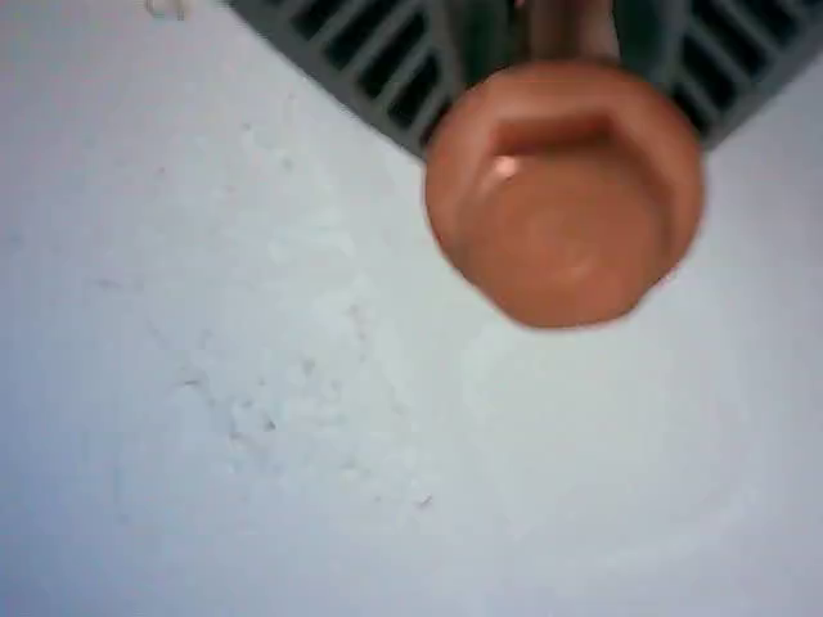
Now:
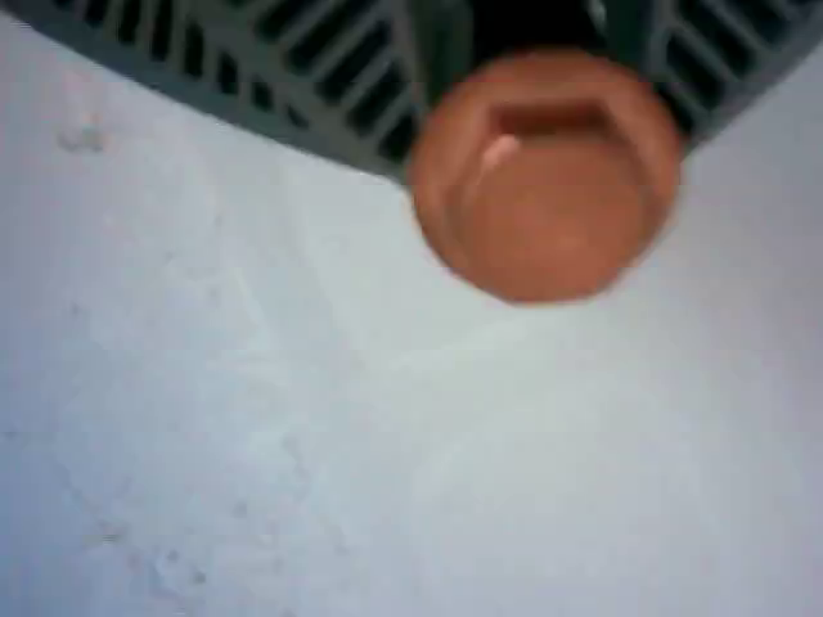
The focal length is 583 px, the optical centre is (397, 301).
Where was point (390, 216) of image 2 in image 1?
[378, 277]
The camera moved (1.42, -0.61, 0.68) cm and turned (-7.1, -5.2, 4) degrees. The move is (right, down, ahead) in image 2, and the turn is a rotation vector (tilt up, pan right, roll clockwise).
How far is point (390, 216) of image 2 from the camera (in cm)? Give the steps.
Same point in image 1: (378, 277)
Lens distortion: small
Corrected for the turn = (378, 277) rotated by (7.1, 5.2, -4) degrees = (427, 203)
Disparity in x = 427 - 390 = 37 px
Pixels from centre = 427 - 397 = 30 px
Depth = (focal length × move right - pixels from centre × move ahead) / disparity = (583 × 1.42 - 30 × 0.68) / 37 = (827.86 - 20.4) / 37 = 807.46 / 37 = 21.8 cm
